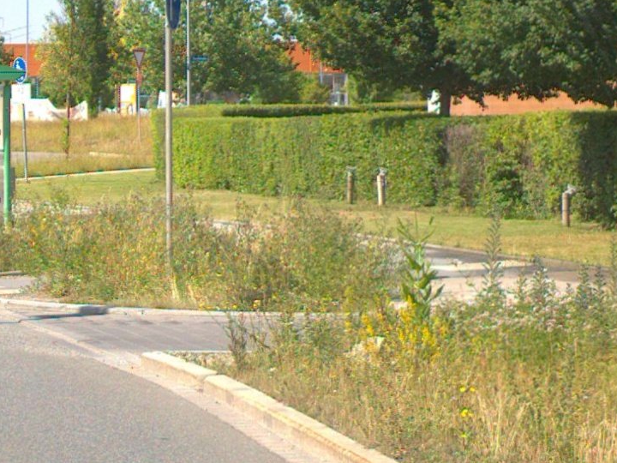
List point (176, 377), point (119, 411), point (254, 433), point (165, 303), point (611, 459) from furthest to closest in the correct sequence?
point (165, 303) → point (176, 377) → point (119, 411) → point (254, 433) → point (611, 459)

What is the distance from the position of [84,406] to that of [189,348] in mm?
4642

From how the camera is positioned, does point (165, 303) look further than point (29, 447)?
Yes

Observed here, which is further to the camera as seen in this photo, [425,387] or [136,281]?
[136,281]

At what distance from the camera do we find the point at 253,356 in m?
19.9

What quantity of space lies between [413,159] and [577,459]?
34.1 m

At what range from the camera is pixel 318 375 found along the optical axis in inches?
677

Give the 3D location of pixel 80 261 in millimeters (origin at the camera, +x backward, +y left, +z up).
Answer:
(-28130, 2188, -290)

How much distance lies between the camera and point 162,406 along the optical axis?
1701cm

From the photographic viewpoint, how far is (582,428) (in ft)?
41.5

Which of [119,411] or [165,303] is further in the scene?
[165,303]

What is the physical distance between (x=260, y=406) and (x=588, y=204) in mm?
22974

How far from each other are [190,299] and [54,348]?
15.7 feet

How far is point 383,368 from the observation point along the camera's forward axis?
16.0 metres

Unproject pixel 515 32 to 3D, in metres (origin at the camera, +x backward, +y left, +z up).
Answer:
(-35.72, -2.50, 2.39)

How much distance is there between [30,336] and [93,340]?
83 cm

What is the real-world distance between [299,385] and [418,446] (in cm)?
387

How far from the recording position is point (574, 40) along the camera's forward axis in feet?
114

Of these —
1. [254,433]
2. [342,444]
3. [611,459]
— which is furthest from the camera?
[254,433]

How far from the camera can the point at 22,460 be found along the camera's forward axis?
13.8 metres

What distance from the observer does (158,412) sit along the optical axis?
1665 cm

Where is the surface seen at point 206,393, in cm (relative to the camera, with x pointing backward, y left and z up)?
(-1794, 63, -99)

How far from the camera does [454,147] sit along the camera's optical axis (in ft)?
144
